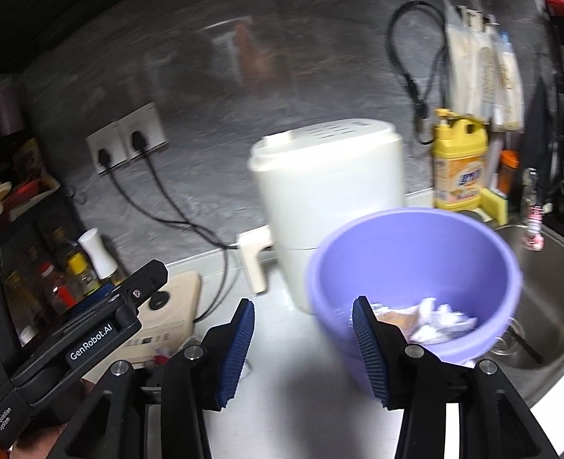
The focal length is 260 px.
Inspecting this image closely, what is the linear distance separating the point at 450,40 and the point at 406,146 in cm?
28.1

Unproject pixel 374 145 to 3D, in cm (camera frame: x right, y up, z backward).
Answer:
(10.4, 9.7, -27.3)

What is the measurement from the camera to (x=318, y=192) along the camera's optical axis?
287 millimetres

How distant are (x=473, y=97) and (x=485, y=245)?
40.1 centimetres

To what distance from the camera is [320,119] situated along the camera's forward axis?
18.56 inches

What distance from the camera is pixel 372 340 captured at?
8.3 centimetres

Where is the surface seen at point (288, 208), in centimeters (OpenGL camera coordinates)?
(0.8, 2.5, -30.4)

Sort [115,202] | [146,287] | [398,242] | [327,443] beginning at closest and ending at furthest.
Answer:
1. [146,287]
2. [327,443]
3. [398,242]
4. [115,202]

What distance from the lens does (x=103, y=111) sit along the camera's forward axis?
1.313 ft

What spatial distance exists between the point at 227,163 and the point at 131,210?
0.239 m

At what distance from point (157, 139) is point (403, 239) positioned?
0.452 metres

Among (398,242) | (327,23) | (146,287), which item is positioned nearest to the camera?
(146,287)

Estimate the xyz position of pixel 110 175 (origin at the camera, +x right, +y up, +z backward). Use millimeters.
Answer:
(-363, 114, -457)

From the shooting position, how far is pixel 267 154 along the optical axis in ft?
0.961

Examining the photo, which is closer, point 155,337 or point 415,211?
point 415,211

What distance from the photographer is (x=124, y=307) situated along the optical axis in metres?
0.113

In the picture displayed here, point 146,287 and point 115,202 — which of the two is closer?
point 146,287

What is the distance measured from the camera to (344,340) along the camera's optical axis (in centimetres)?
16.6

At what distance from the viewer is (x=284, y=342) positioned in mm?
370

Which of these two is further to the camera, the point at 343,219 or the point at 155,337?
the point at 155,337

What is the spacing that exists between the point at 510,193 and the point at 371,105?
1.442 ft

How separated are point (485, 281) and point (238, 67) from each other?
0.499m

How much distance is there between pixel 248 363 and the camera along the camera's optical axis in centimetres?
35.1
